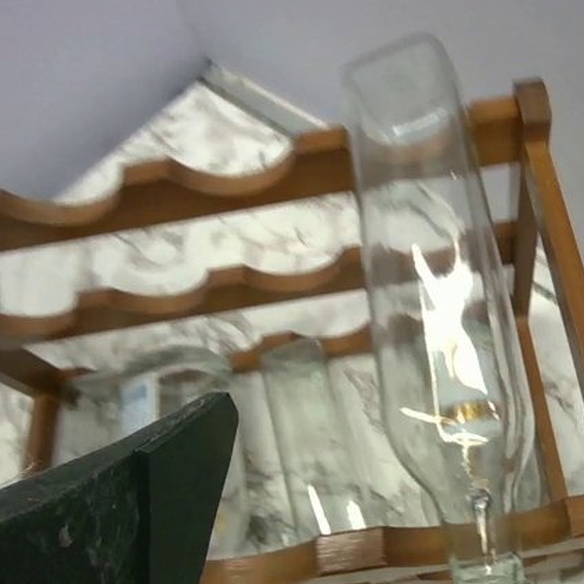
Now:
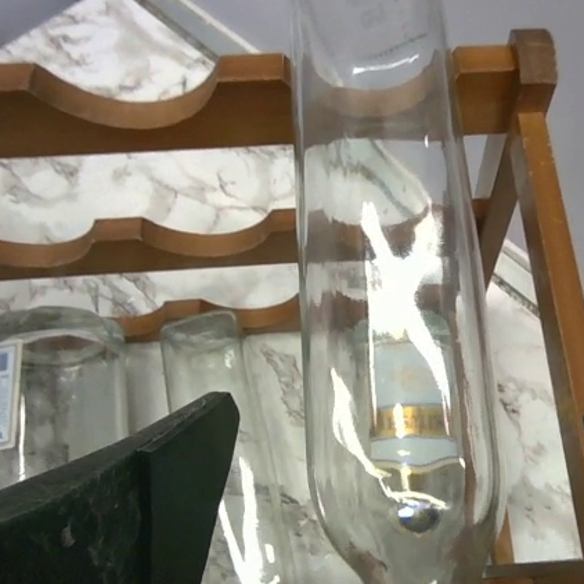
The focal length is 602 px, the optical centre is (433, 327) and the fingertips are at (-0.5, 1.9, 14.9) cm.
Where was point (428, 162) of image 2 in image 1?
[456, 194]
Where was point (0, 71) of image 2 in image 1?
[150, 167]
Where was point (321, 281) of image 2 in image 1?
[385, 306]
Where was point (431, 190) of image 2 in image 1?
[461, 215]
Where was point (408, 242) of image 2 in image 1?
[450, 263]
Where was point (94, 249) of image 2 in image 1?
[209, 294]
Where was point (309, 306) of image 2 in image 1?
[377, 326]
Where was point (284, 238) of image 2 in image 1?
[353, 269]
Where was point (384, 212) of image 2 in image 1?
[426, 239]
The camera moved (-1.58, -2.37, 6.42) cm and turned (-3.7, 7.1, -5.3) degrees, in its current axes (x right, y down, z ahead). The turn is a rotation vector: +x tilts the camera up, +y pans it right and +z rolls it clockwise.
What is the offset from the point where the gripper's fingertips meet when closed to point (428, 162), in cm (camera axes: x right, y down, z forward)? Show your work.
Match in image 1: (456, 194)
Lens distortion: small
Without the rotation = (456, 194) rotated by (3.7, -7.1, 5.3) degrees = (395, 152)
Disparity in x = 395 - 428 = -33 px
Pixels from centre = 395 - 433 = -38 px
Depth = (focal length * move right - pixels from centre * move ahead) / disparity = (602 * (-1.58) - (-38) * 6.42) / (-33) = (-951.16 - (-243.96)) / (-33) = -707.2 / (-33) = 21.4 cm
Right of the camera = (x - centre x) * depth / focal length = (428 - 433) * 21.4 / 602 = -0.2 cm
Down from the camera = (y - centre y) * depth / focal length = (162 - 327) * 21.4 / 602 = -5.9 cm
From the fingertips = (right, down, depth) - fingertips = (-0.2, -5.9, 21.4) - (-0.5, 1.9, 14.9) = (0.3, -7.8, 6.5) cm
Between the fingers? no
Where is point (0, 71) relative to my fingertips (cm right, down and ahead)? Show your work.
Match in image 1: (150, 167)
Lens distortion: small
Without the rotation = (150, 167) rotated by (3.7, -7.1, 5.3) degrees = (65, 80)
Disparity in x = 65 - 0 = 65 px
Pixels from centre = 65 - 433 = -368 px
Depth = (focal length * move right - pixels from centre * move ahead) / disparity = (602 * (-1.58) - (-368) * 6.42) / 65 = (-951.16 - (-2362.56)) / 65 = 1411.4 / 65 = 21.7 cm
Right of the camera ≈ -15.9 cm
Down from the camera ≈ -9.4 cm
From the fingertips = (right, down, depth) - fingertips = (-15.9, -9.4, 21.7) - (-0.5, 1.9, 14.9) = (-15.4, -11.3, 6.8) cm
Between the fingers? no
